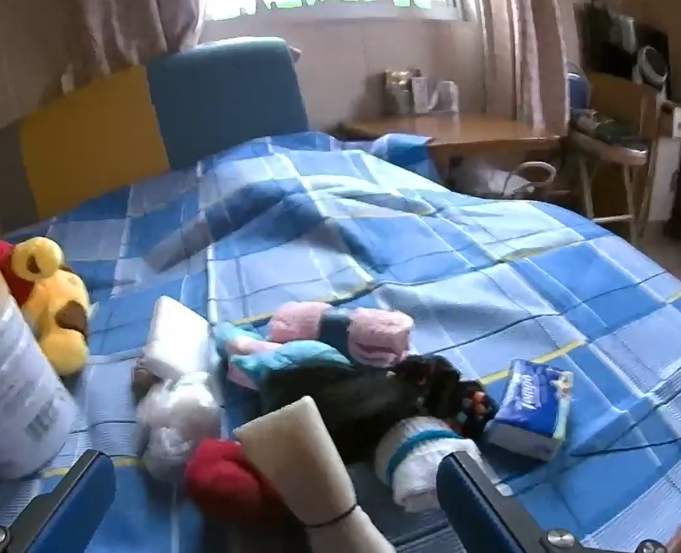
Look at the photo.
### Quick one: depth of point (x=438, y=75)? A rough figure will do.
133 centimetres

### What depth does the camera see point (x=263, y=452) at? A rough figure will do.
16 centimetres

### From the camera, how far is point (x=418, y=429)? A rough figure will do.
21 centimetres

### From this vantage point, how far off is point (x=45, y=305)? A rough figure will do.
32 centimetres

